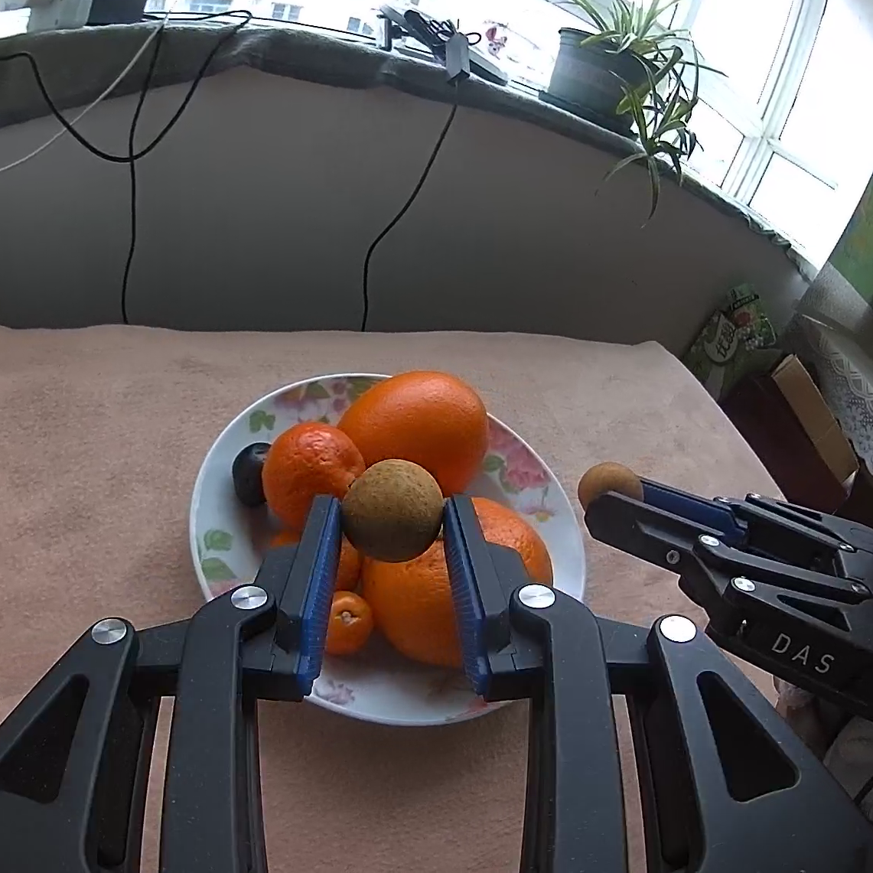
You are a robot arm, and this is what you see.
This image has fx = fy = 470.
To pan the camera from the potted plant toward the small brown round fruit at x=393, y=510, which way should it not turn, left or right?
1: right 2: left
1
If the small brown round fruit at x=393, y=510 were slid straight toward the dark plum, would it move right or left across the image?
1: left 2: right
1
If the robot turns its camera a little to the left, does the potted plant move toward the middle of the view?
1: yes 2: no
2
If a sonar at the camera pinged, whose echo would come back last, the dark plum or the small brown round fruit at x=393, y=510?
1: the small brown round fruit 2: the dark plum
2
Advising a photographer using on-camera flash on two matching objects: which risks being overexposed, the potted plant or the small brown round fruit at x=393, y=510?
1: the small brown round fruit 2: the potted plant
1
